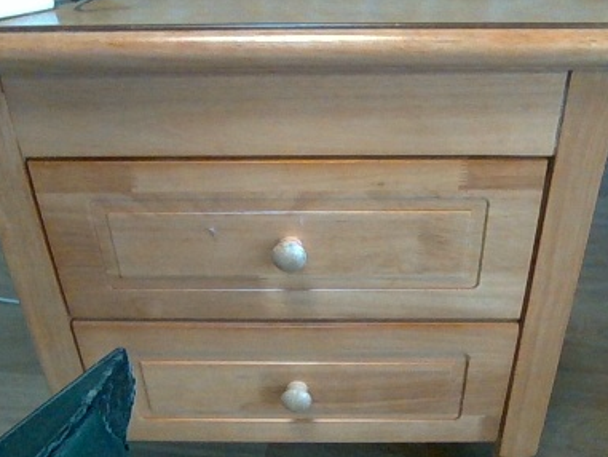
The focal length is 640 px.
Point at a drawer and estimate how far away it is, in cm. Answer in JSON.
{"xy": [153, 238], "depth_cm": 47.8}
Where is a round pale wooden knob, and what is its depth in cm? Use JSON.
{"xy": [294, 398], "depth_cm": 54.7}
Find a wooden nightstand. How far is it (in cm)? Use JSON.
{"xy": [291, 173], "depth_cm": 44.8}
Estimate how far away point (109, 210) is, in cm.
46.4
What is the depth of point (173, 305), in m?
0.513
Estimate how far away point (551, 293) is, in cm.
50.2
